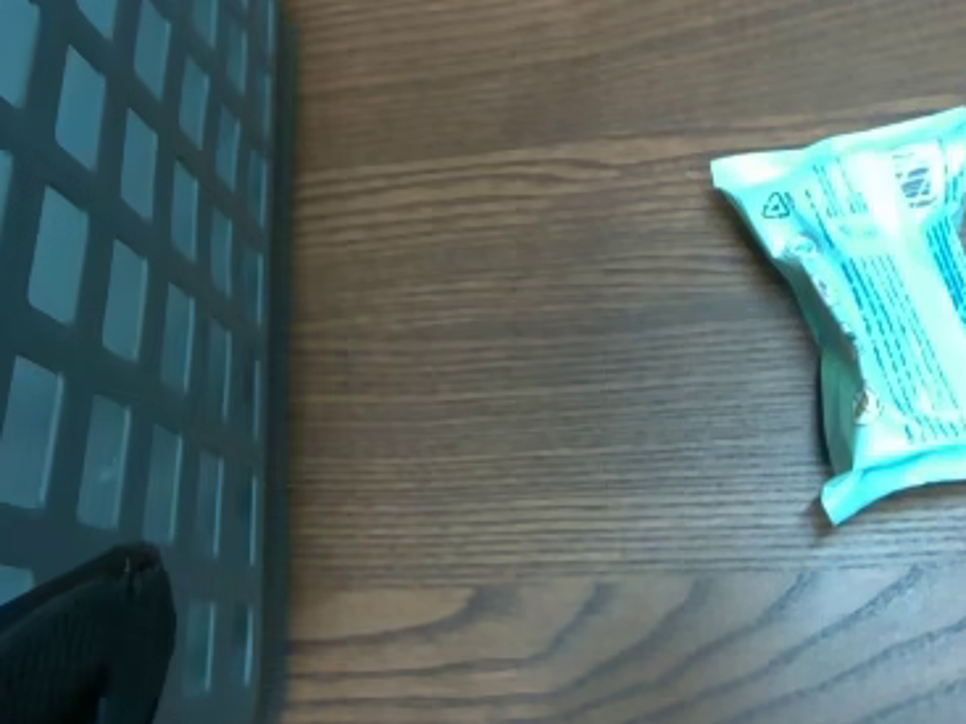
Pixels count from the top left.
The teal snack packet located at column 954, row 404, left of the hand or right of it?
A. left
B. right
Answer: B
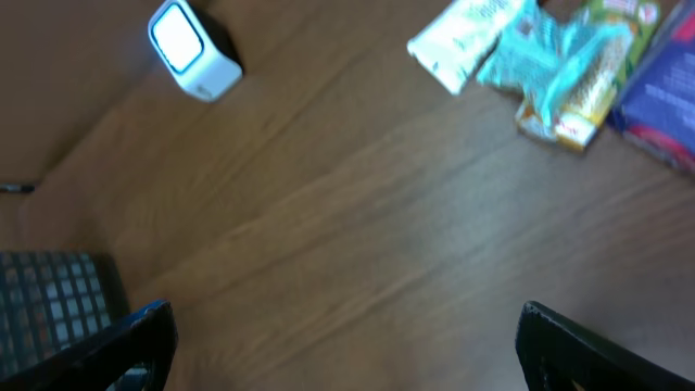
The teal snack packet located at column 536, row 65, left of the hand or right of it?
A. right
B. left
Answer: A
